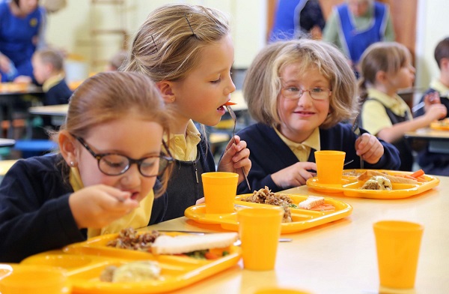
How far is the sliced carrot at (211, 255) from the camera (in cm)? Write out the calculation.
Opposite edges: (205, 253), (218, 257)
Physical size: about 2.0 cm
Apparent size = sqrt((218 - 205)^2 + (257 - 253)^2) = 14 px
Focal length: about 1030 px
Depth = focal length * physical size / apparent size = 1030 * 2.0 / 14 = 147.1 cm
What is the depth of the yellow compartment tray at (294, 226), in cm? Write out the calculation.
Opposite edges: (184, 213), (351, 213)
Physical size: about 27.9 cm
Apparent size = 351 - 184 = 167 px
Depth = focal length * physical size / apparent size = 1030 * 27.9 / 167 = 172.1 cm
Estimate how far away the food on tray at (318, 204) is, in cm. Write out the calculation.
Opposite edges: (298, 204), (334, 207)
Physical size: about 6.5 cm
Apparent size = sqrt((334 - 298)^2 + (207 - 204)^2) = 36 px
Depth = focal length * physical size / apparent size = 1030 * 6.5 / 36 = 186.0 cm
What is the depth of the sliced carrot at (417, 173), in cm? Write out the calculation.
Opposite edges: (411, 176), (423, 170)
Physical size: about 2.8 cm
Apparent size = sqrt((423 - 411)^2 + (176 - 170)^2) = 13 px
Depth = focal length * physical size / apparent size = 1030 * 2.8 / 13 = 221.8 cm
